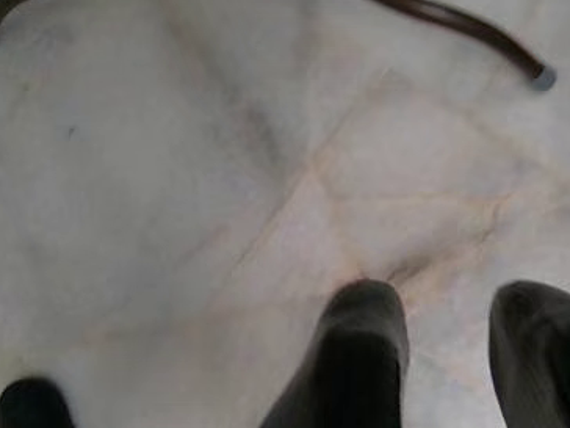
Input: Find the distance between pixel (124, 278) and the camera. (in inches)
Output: Close to 26.9 in.
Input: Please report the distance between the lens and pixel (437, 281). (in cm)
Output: Maybe 64.2 cm.
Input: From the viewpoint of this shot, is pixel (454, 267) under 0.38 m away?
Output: no
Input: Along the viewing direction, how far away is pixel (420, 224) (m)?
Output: 0.659 m from the camera.
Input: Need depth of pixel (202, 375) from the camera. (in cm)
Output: 64.8 cm.
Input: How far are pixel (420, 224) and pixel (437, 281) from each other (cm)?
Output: roughly 6.3 cm
